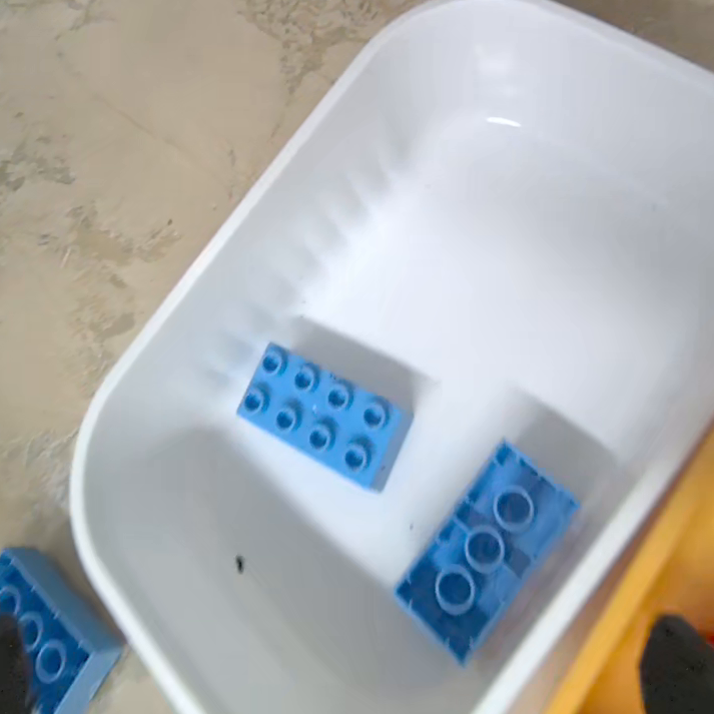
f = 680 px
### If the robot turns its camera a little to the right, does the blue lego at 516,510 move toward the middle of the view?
Yes

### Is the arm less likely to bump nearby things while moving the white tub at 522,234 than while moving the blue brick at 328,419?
No

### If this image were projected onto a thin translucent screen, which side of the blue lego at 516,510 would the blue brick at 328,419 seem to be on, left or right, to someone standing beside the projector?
Left

